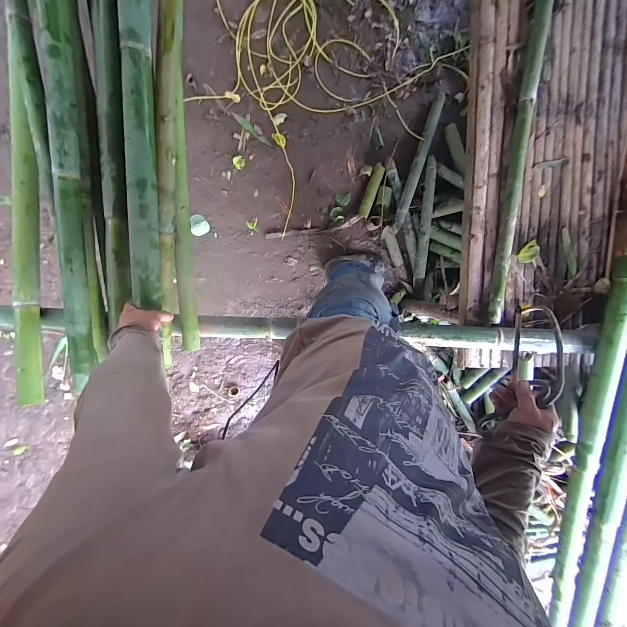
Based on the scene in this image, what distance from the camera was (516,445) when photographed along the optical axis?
1.482ft

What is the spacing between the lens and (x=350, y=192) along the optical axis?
1.30 meters

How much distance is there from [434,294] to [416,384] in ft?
3.28

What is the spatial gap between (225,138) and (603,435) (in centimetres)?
162.2

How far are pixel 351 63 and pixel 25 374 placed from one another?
1.56 metres

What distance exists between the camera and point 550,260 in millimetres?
837

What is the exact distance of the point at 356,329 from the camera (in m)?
0.49

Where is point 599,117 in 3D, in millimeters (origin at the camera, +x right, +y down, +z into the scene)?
(755, -518, 780)

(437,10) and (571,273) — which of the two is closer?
(571,273)

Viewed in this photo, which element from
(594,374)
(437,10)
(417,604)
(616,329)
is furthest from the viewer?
(437,10)

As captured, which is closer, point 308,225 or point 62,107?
point 62,107

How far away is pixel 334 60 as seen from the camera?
3.969ft

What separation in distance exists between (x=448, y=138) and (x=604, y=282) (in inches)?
32.14

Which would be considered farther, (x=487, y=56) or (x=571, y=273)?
(x=571, y=273)

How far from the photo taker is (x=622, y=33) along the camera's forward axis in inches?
29.03

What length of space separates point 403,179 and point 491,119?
50.4 cm

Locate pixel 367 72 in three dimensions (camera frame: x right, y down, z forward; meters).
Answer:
(0.225, -1.009, 1.234)

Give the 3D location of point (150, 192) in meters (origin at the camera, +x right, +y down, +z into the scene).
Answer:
(-0.365, -0.271, 0.660)

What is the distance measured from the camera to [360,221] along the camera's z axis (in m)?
1.31

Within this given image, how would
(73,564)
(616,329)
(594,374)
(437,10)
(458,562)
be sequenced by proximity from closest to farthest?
(73,564) < (458,562) < (616,329) < (594,374) < (437,10)

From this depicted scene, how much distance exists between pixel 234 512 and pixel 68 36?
960mm

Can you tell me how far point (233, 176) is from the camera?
49.20 inches

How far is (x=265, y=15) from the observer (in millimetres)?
1158
